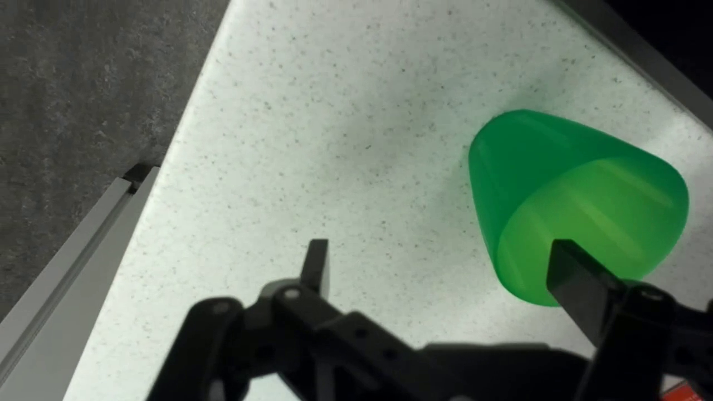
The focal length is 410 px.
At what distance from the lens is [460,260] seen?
27.0cm

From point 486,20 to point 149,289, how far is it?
252 mm

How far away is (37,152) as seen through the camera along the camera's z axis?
3.872ft

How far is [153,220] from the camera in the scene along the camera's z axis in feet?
0.774

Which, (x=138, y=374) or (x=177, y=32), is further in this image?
(x=177, y=32)

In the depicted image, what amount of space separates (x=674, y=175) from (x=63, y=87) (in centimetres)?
132.8

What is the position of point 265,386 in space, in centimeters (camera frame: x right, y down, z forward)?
(-7.4, 14.9, 32.9)

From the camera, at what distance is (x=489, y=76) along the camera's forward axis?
0.204 meters

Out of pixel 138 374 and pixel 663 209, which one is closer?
pixel 663 209

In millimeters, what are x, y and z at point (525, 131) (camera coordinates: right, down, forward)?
(75, -32, 184)

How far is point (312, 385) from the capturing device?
0.103 meters

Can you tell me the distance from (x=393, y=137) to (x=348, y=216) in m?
0.056

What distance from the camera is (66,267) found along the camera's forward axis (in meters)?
0.797

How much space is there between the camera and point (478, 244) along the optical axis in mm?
264

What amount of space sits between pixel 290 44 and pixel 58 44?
3.771ft

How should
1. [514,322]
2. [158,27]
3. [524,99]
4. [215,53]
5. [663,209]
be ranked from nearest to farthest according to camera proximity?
[663,209] → [215,53] → [524,99] → [514,322] → [158,27]

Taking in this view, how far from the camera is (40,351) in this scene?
2.227ft
